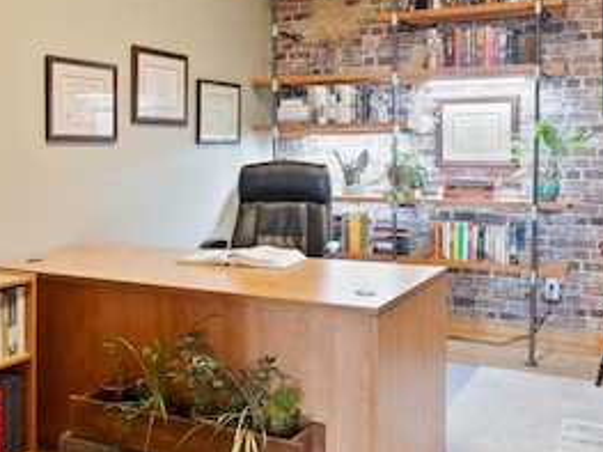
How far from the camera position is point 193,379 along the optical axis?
7.90 feet

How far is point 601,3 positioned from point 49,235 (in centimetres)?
340

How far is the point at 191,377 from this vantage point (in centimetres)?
241

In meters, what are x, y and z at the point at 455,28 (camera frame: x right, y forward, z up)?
(0.99, 4.43, 1.28)

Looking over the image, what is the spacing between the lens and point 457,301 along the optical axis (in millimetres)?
4732

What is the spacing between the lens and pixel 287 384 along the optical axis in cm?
236

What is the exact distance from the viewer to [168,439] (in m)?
2.43

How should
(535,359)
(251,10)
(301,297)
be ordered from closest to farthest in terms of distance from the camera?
(301,297) → (535,359) → (251,10)

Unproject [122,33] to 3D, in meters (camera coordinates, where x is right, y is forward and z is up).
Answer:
(-0.98, 3.77, 1.06)

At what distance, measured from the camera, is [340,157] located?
198 inches

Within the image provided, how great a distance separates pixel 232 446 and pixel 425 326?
80cm

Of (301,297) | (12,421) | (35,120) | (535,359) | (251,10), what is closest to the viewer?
(301,297)

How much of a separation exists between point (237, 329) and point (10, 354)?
0.93m

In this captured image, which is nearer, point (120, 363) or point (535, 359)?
point (120, 363)

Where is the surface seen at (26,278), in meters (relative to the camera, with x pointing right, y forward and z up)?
(-1.06, 2.75, -0.20)

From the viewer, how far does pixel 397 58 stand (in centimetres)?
468

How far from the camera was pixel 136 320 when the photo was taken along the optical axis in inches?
106

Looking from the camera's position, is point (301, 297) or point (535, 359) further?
point (535, 359)

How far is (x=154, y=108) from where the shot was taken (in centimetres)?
403

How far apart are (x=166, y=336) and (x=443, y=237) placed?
2.31 metres

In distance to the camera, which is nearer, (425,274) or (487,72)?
(425,274)

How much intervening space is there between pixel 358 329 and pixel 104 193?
2.01 meters

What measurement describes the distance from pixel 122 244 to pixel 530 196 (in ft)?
8.00
